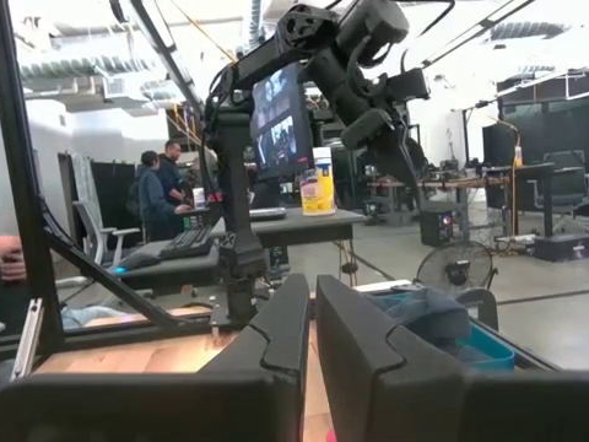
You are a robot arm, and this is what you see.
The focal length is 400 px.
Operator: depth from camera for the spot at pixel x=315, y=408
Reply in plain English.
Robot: The spot at pixel x=315, y=408 is at a depth of 48.4 centimetres.
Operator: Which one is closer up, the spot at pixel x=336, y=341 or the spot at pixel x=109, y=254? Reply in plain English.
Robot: Comparing the spot at pixel x=336, y=341 and the spot at pixel x=109, y=254, the smaller distance from the camera belongs to the spot at pixel x=336, y=341.
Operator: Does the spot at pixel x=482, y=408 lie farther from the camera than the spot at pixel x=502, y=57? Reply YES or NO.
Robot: NO.
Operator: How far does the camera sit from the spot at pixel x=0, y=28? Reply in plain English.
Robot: The depth of the spot at pixel x=0, y=28 is 66.3 centimetres.
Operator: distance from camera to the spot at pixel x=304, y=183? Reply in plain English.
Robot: The distance from the camera to the spot at pixel x=304, y=183 is 122.8 centimetres.
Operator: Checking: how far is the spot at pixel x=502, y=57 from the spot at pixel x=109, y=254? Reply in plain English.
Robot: The distance from the spot at pixel x=502, y=57 to the spot at pixel x=109, y=254 is 502.1 centimetres.
